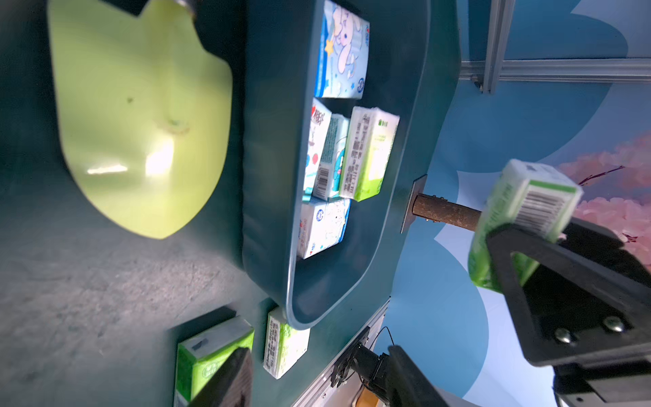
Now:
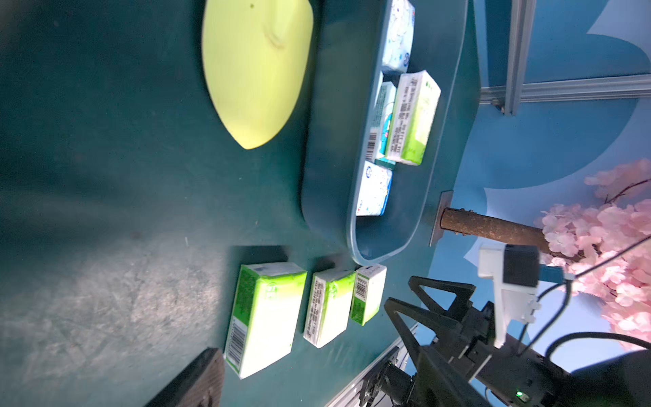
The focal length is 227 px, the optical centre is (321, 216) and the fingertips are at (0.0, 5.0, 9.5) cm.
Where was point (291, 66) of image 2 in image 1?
[206, 143]
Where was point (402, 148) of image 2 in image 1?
[355, 189]
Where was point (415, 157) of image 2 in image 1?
[370, 194]
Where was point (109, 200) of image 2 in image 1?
out of view
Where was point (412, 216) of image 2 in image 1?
[369, 245]
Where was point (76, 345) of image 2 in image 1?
out of view
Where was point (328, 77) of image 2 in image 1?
[258, 143]
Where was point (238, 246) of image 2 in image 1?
[172, 327]
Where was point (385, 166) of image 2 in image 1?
[340, 200]
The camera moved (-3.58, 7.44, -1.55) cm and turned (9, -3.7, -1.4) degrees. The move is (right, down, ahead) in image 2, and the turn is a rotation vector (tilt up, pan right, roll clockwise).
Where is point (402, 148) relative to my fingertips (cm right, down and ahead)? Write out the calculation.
Match in image 1: (355, 189)
Lens distortion: small
Without the rotation = (355, 189) rotated by (-9, 3.7, 1.4) degrees = (370, 226)
Disparity in y = 226 − 148 = 78 px
Pixels from centre = 226 − 216 = 10 px
Depth = (focal length × move down − pixels from centre × move ahead) / disparity = (227 × 7.44 − 10 × (-1.55)) / 78 = (1688.88 − (-15.5)) / 78 = 1704.38 / 78 = 21.9 cm
Right of the camera ≈ 7.9 cm
Down from the camera ≈ -6.2 cm
From the fingertips = (right, down, depth) − fingertips = (7.9, -6.2, 21.9) − (0.0, 5.0, 9.5) = (7.9, -11.2, 12.4) cm
Would the fingertips close on that exact spot? no
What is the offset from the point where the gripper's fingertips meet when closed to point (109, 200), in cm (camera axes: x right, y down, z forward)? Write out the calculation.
Match in image 1: out of view, so can't triangulate
Depth ≈ 10.7 cm
Right of the camera = (x − centre x) × depth / focal length = (109 − 321) × 10.7 / 227 = -10.0 cm
Down from the camera = (y − centre y) × depth / focal length = (200 − 216) × 10.7 / 227 = -0.8 cm
From the fingertips = (right, down, depth) − fingertips = (-10.0, -0.8, 10.7) − (0.0, 5.0, 9.5) = (-10.0, -5.8, 1.2) cm
Would the fingertips close on that exact spot? no
